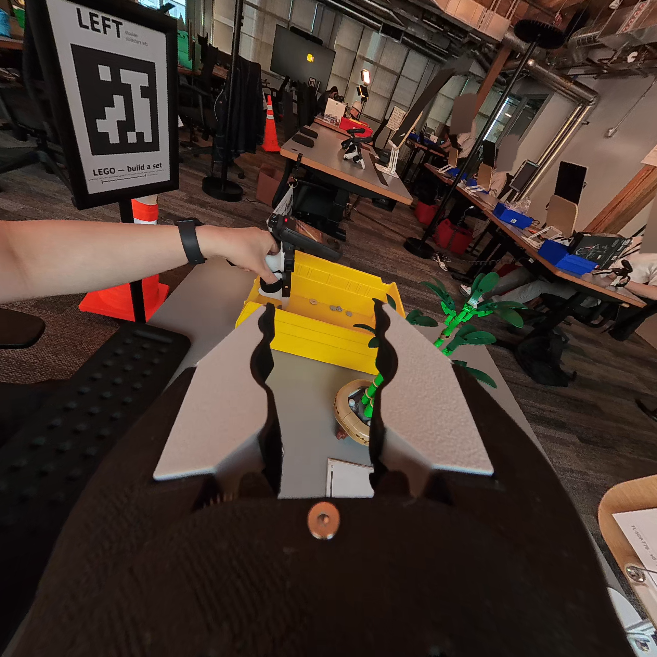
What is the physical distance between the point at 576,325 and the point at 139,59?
424.7 centimetres

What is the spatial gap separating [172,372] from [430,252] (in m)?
3.282

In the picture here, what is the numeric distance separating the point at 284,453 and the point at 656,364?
15.417ft

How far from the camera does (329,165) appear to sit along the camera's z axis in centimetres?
145.7

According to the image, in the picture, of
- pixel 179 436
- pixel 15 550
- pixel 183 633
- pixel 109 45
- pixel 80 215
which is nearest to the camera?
pixel 183 633

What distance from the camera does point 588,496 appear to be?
1417 mm

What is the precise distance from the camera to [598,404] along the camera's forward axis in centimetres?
210.9

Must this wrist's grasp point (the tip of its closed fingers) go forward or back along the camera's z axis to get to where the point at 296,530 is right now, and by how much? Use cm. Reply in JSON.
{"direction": "back", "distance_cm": 10.4}

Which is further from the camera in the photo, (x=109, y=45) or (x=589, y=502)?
(x=589, y=502)

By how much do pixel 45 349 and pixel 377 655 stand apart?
5.001 ft

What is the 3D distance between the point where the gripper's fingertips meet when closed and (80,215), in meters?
2.338

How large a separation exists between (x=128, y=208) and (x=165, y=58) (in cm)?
29.8

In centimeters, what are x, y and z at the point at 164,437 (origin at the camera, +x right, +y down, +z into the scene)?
(-4.1, 2.7, 6.9)

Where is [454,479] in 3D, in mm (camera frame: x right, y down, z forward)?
(28, 33, 60)

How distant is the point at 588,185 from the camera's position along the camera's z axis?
4.928m

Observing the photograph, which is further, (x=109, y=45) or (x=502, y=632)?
(x=109, y=45)

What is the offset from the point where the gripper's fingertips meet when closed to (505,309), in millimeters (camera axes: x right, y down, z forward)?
(182, -7, 128)

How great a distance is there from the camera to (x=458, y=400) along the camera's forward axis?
79 millimetres

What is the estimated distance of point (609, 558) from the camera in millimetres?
1183

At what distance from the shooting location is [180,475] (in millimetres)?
61

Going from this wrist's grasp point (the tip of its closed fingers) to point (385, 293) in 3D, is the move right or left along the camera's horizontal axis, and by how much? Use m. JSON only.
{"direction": "right", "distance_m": 0.132}

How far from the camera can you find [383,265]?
8.955 ft

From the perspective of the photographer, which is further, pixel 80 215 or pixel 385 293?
pixel 80 215

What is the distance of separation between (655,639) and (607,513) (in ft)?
0.697

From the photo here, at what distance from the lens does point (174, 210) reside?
2.172 m

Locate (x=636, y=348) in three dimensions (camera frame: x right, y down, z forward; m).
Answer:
(3.681, 0.239, 3.297)

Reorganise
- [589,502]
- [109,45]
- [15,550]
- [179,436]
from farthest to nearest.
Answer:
1. [589,502]
2. [109,45]
3. [15,550]
4. [179,436]
